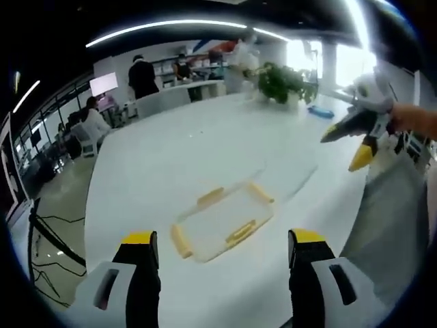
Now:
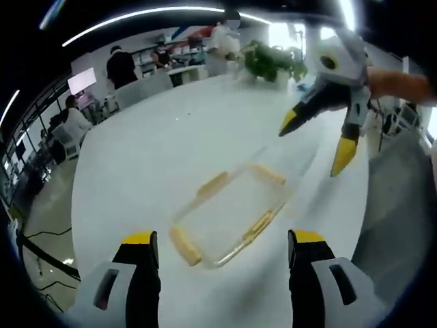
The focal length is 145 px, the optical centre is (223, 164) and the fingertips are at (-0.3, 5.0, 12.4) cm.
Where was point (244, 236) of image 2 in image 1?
[227, 239]
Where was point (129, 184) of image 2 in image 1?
[141, 188]
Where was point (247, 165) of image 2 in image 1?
[243, 183]
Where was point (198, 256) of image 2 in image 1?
[190, 251]
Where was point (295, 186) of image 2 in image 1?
[282, 205]
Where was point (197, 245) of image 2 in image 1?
[191, 243]
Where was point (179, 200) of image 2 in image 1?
[182, 206]
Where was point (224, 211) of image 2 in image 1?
[217, 219]
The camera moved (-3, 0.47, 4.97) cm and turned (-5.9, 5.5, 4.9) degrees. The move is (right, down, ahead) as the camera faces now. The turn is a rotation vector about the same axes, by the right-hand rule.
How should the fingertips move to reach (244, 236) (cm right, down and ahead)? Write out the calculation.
Match in image 1: (227, 239)
Lens distortion: too large to triangulate
Depth by eye ≈ 16.2 cm
Right of the camera ≈ 2.7 cm
Down from the camera ≈ 8.8 cm
From the fingertips = (right, down, depth) - fingertips = (2.7, 8.8, 16.2) - (-0.3, 5.0, 12.4) = (3.0, 3.8, 3.8) cm
Would the fingertips close on that exact spot? no
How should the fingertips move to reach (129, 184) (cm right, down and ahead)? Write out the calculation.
Match in image 1: (141, 188)
Lens distortion: too large to triangulate
Depth by eye ≈ 27.3 cm
Right of the camera ≈ -20.9 cm
Down from the camera ≈ 4.4 cm
From the fingertips = (right, down, depth) - fingertips = (-20.9, 4.4, 27.3) - (-0.3, 5.0, 12.4) = (-20.6, -0.6, 14.9) cm
Would the fingertips close on that exact spot? no
